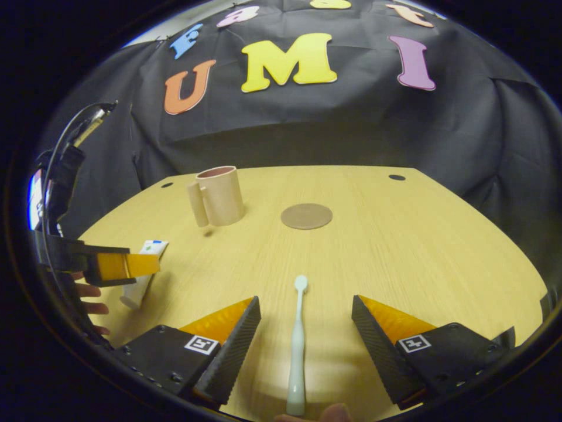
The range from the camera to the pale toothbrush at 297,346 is 11.0 cm.
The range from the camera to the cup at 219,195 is 28.3 cm.
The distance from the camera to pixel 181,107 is 65.7 cm.
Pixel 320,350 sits 10.8 cm from the camera.
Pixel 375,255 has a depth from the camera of 20.0 cm.
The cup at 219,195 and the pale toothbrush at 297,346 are 25.0 cm apart.
